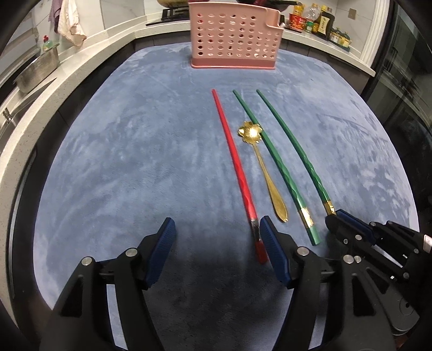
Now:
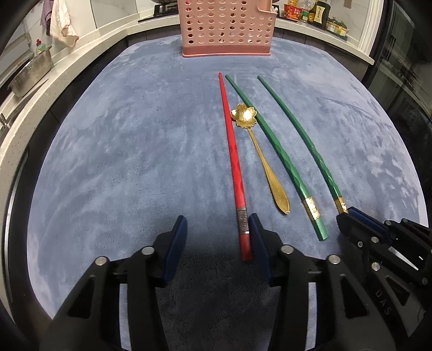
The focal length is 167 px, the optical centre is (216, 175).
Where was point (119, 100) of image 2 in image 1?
[131, 108]
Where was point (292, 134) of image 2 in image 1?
[292, 150]
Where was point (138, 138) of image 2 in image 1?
[152, 148]
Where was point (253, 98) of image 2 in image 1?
[258, 115]
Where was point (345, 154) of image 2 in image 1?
[339, 169]
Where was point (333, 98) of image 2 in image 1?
[331, 115]
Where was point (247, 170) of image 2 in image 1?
[252, 183]
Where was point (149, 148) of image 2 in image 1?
[163, 159]
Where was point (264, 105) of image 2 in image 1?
[268, 122]
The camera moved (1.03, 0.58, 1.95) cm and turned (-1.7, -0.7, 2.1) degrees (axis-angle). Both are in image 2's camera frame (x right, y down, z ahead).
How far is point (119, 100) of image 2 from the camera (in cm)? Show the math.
Match in image 1: (131, 108)
Lens distortion: too large to triangulate
Estimated depth ≈ 20.0 cm
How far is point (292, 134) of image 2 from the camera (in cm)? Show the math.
Match in image 1: (292, 150)
Lens distortion: too large to triangulate
Estimated depth ≈ 16.5 cm
